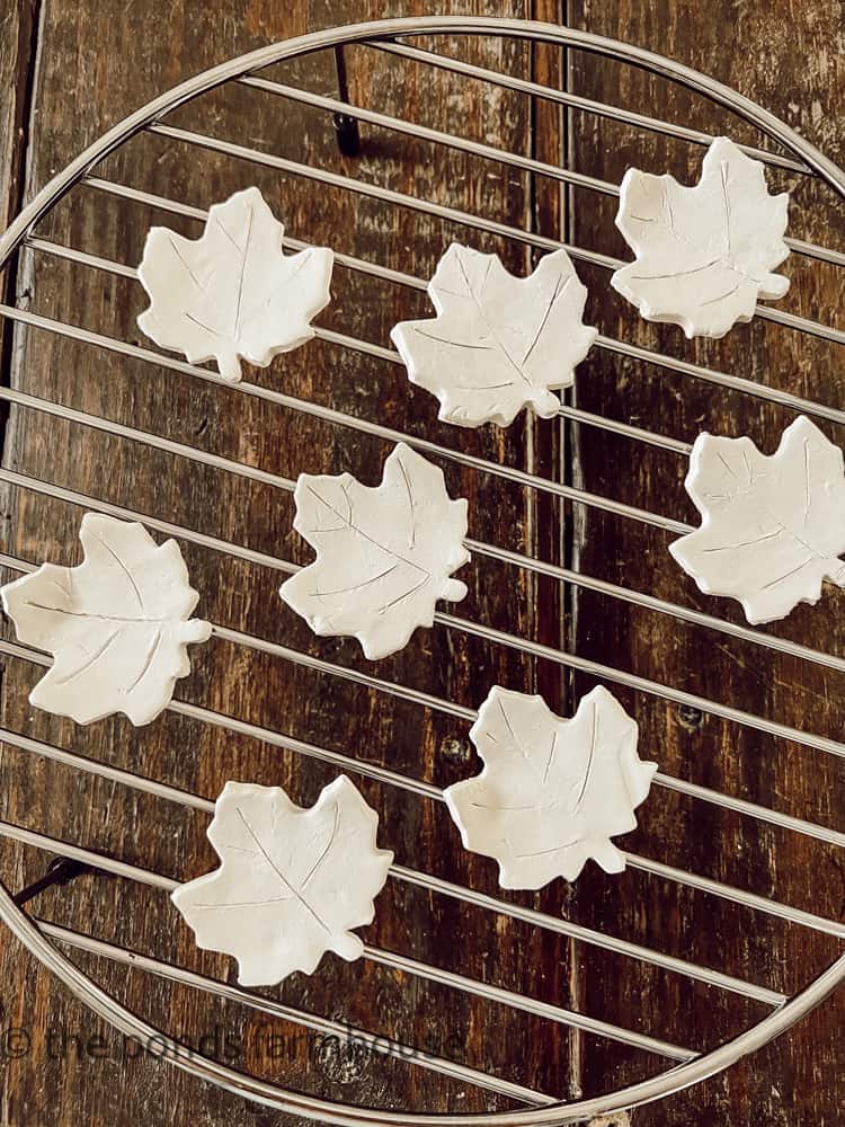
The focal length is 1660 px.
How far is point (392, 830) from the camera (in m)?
0.549
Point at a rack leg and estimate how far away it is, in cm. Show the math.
Location: (345, 120)
Edge pixels: (337, 46), (349, 156)
Size in pixels = √((349 − 337)² + (156 − 46)²) = 111 px
True size ≈ 3.8 cm
Distance = focal length × true size ÷ size in pixels = 1660 × 3.8 ÷ 111 = 56.8 cm
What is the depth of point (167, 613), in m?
0.455
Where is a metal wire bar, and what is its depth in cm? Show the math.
Location: (350, 342)
Edge pixels: (30, 238), (688, 445)
Size in pixels = √((688 − 30)² + (445 − 238)²) = 690 px
True size ≈ 20.1 cm
Distance = focal length × true size ÷ size in pixels = 1660 × 20.1 ÷ 690 = 48.4 cm
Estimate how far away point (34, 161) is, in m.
0.597
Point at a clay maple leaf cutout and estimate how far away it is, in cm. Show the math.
Location: (285, 879)
Edge pixels: (204, 949), (364, 802)
Size in pixels = √((364 − 204)² + (949 − 802)²) = 217 px
True size ≈ 5.7 cm
Distance = focal length × true size ÷ size in pixels = 1660 × 5.7 ÷ 217 = 43.6 cm
